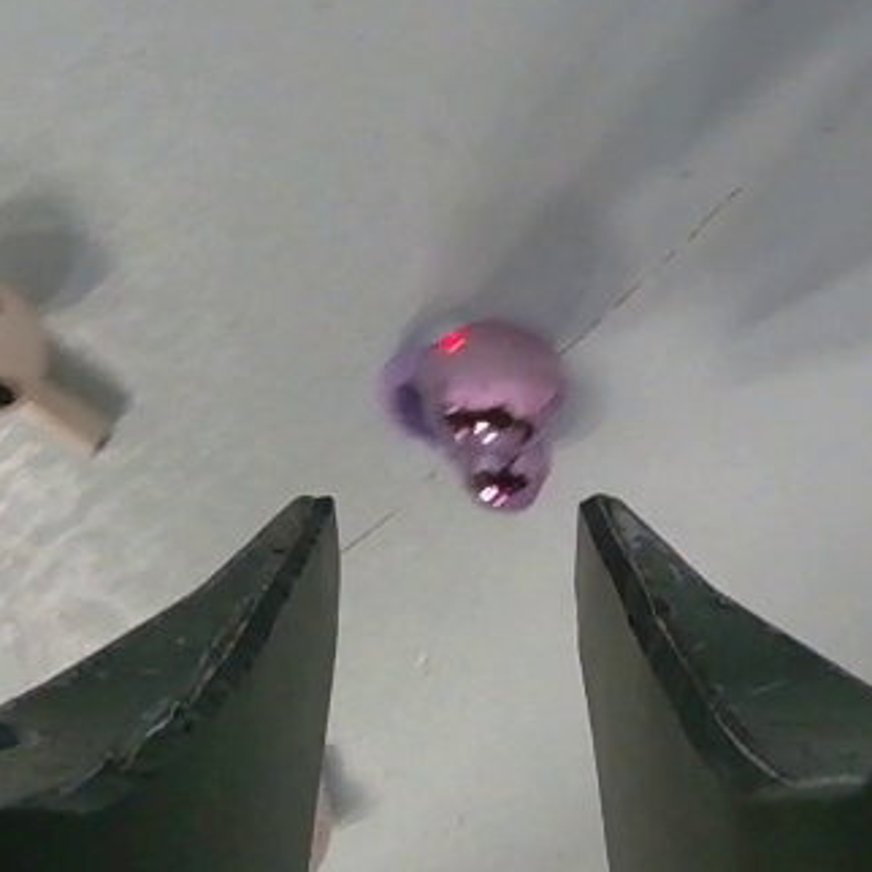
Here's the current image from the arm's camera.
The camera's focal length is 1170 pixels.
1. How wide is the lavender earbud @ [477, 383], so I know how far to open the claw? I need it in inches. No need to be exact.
About 1 inch
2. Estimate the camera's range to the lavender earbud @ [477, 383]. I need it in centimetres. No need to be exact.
About 16 centimetres
